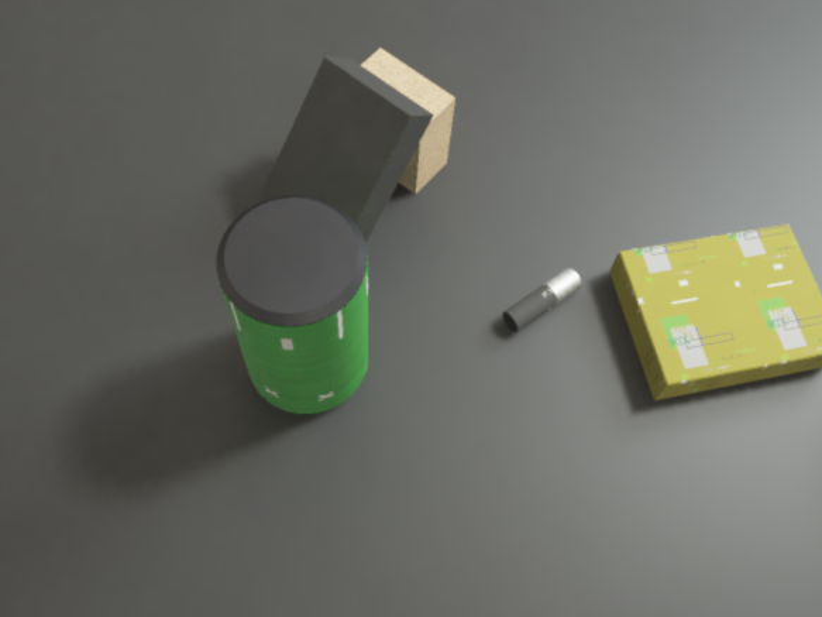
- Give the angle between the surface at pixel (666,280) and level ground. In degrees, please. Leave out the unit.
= 0
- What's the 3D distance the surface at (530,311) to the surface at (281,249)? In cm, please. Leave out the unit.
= 17.1
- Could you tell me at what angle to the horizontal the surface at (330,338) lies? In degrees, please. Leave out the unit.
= 90
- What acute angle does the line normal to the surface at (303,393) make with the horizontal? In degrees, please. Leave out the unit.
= 0
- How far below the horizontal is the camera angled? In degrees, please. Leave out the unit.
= 64
